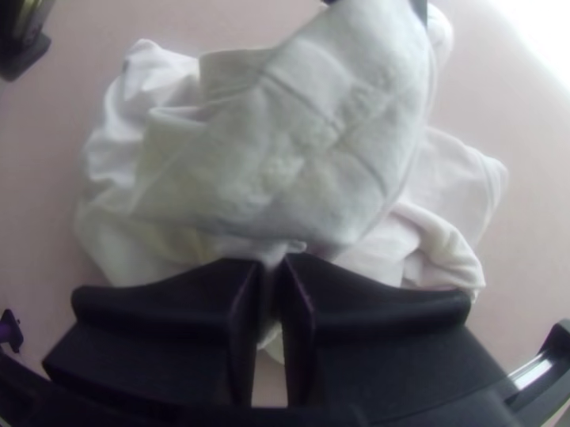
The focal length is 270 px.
What's the depth to the spot at x=484, y=77, in inches? Leave out the unit.
Answer:
6.9
Is the camera closer to the spot at x=502, y=119 than to the spot at x=93, y=309?
Answer:
no
The spot at x=58, y=72 is how far from the camera, in inches? Leave out the unit.
Answer:
8.2
Distance between the spot at x=49, y=174 and the spot at x=210, y=28 please
Report lengths in inches. Leave out the unit.
Answer:
8.5
